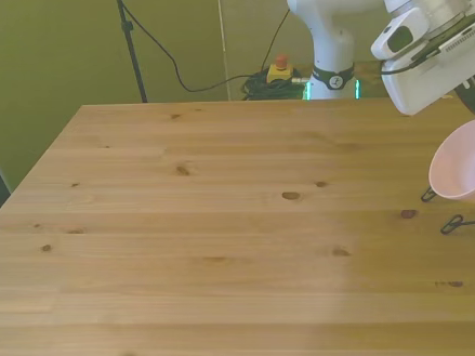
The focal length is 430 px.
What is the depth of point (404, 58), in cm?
52.8
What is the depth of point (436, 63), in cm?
53.7
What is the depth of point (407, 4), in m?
0.511
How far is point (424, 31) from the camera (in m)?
0.511
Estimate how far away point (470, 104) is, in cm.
56.1
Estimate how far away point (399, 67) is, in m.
0.536
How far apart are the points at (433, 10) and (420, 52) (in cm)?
5.3
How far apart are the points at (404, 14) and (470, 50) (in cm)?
9.5
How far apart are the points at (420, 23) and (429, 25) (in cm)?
1.0
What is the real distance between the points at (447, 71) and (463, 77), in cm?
2.2
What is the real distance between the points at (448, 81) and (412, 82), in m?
0.044
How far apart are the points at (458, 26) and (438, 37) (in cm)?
2.5
